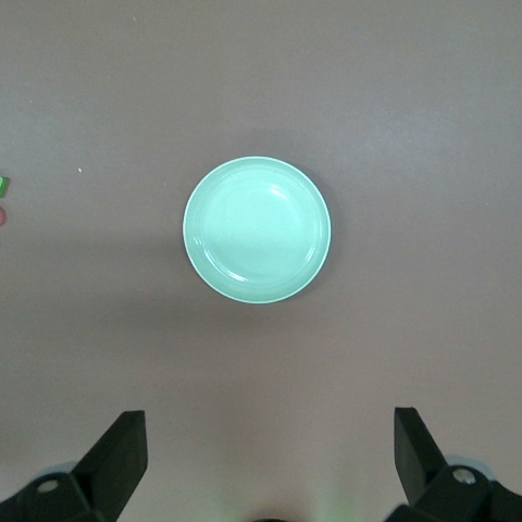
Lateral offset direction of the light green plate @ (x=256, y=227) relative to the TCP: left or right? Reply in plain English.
The side of the gripper that the light green plate @ (x=256, y=227) is on is the left.
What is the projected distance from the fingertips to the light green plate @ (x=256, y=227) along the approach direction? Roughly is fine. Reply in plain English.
The forward offset of the light green plate @ (x=256, y=227) from the gripper's fingertips along the gripper's axis is 17in.
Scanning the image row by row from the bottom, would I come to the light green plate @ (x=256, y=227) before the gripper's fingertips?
No.
